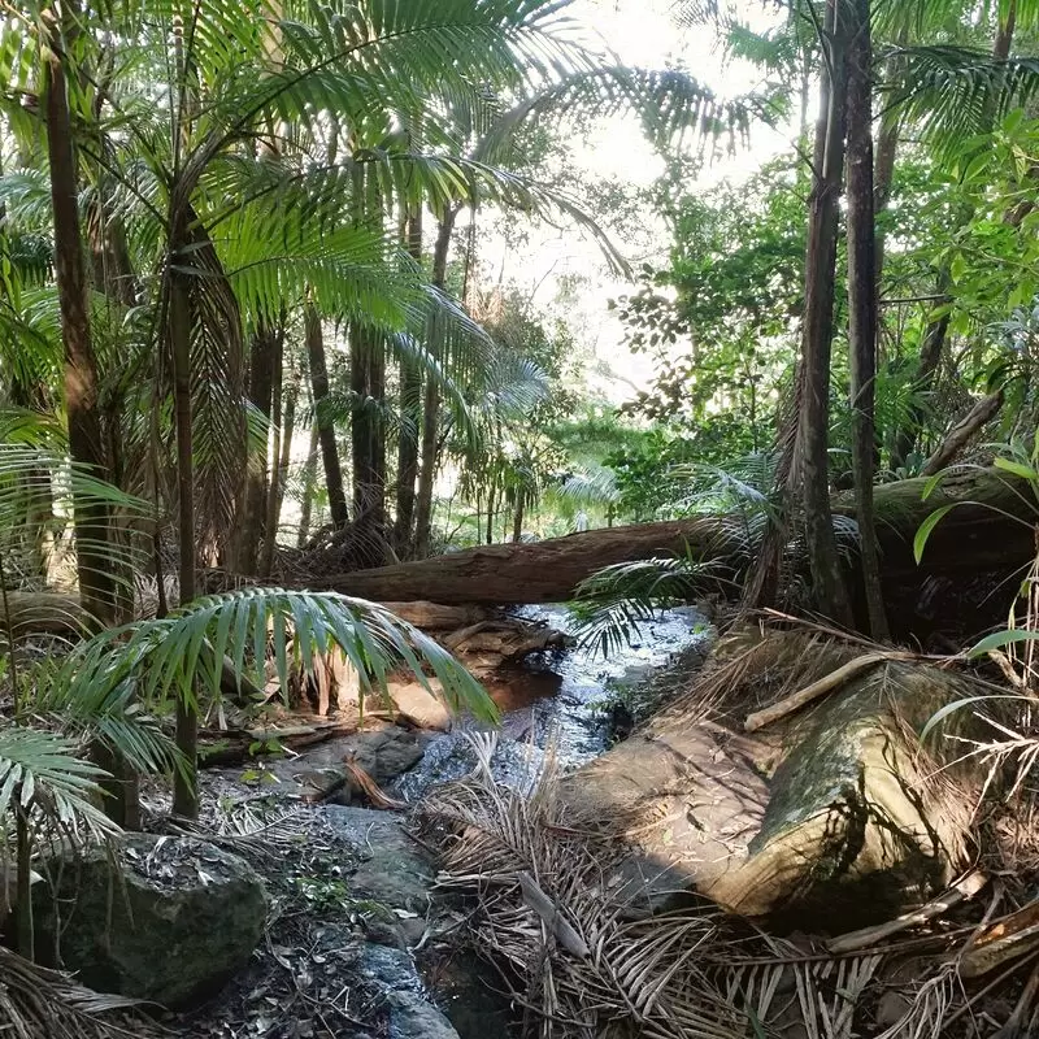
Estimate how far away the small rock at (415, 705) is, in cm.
424.0
